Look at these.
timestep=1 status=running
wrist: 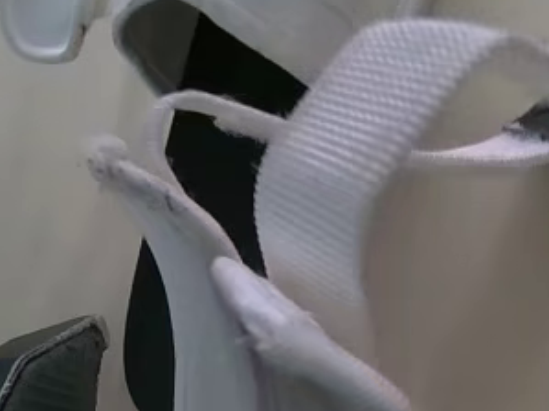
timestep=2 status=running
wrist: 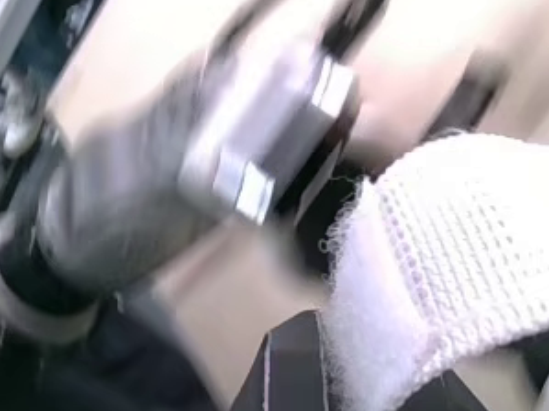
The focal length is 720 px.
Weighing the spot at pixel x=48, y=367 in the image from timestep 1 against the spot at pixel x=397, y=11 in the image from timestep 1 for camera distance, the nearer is the spot at pixel x=48, y=367 in the image from timestep 1.
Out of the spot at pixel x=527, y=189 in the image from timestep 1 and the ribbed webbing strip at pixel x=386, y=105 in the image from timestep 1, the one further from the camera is the spot at pixel x=527, y=189 in the image from timestep 1.
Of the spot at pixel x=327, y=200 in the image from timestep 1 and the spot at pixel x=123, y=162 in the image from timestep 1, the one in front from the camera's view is the spot at pixel x=327, y=200 in the image from timestep 1.
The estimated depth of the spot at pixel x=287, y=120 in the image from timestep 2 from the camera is 198 mm.
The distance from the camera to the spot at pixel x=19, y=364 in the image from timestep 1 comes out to 77 mm.
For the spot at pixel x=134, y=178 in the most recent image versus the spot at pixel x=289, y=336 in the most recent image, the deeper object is the spot at pixel x=134, y=178 in the most recent image.
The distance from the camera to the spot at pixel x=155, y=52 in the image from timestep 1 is 235 mm.
